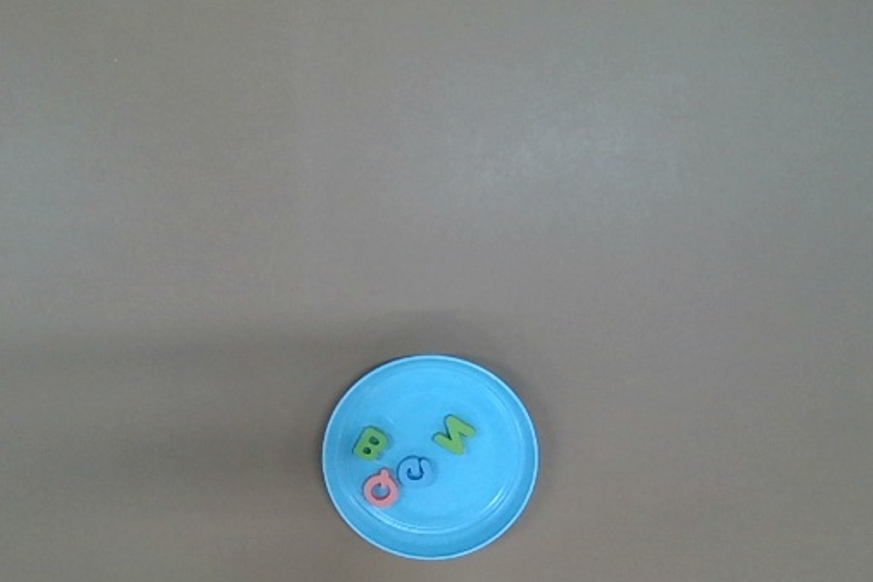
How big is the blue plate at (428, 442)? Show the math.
Physical size ≈ 19.7 cm
Opposite edges: (323, 457), (537, 457)
Size in the image = 537 − 323 = 214 px
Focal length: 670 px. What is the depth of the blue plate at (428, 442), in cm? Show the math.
Distance = focal length × physical size ÷ size in the image = 670 × 19.7 ÷ 214 = 61.7 cm
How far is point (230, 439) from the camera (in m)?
0.636
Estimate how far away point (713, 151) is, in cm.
57.6
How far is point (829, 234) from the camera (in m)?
0.590
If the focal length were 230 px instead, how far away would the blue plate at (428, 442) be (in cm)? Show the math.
Distance = focal length × physical size ÷ size in the image = 230 × 19.7 ÷ 214 = 21.2 cm
